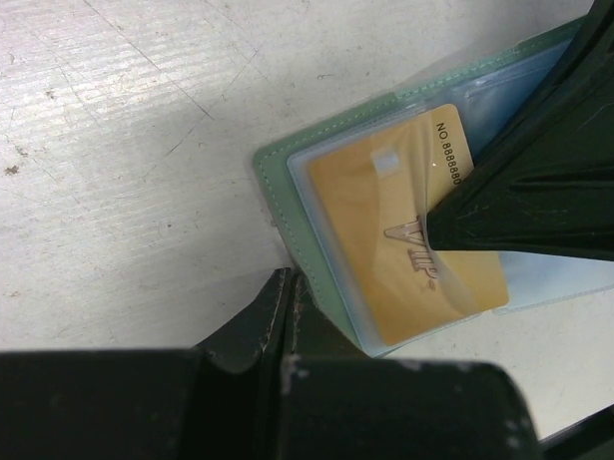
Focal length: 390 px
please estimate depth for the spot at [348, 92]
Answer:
141 millimeters
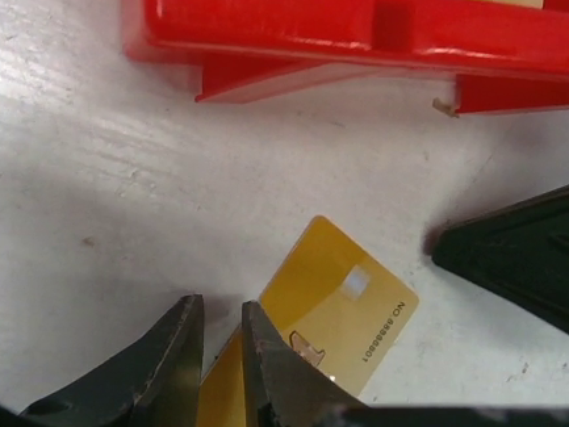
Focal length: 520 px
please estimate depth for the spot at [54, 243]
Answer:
131 millimeters
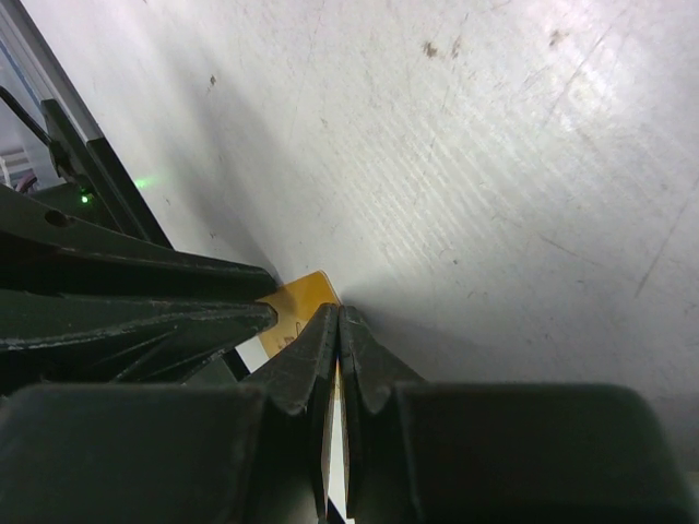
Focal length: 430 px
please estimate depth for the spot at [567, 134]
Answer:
76 millimeters
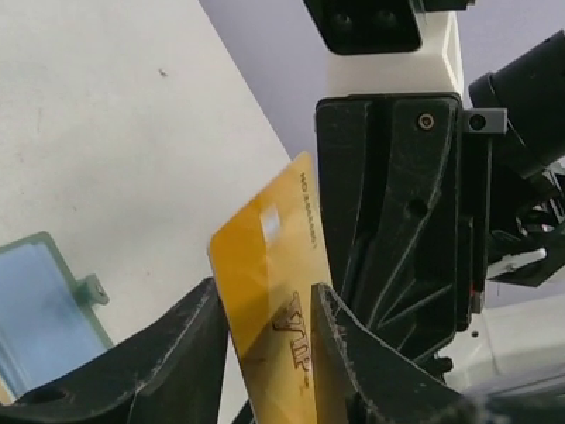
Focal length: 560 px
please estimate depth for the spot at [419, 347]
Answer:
221 millimeters
